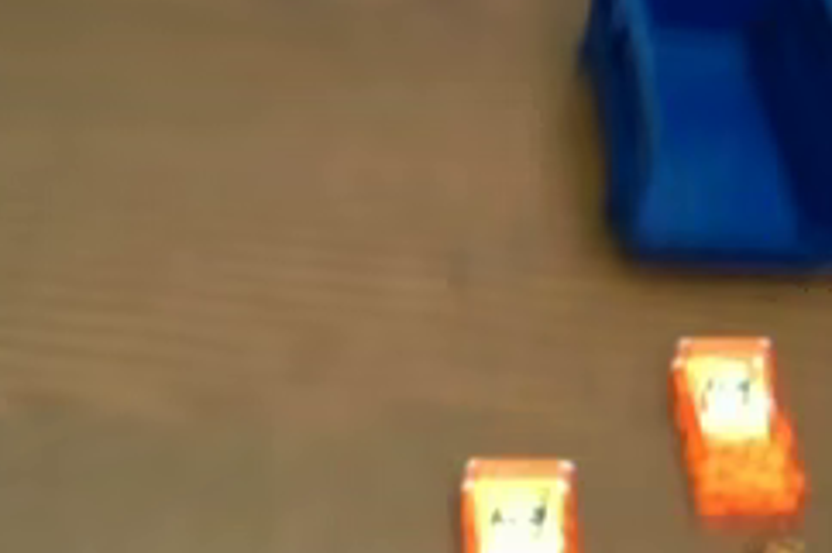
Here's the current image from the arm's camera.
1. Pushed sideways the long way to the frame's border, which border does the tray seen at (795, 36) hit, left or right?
left
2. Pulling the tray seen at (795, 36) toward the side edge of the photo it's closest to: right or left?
right
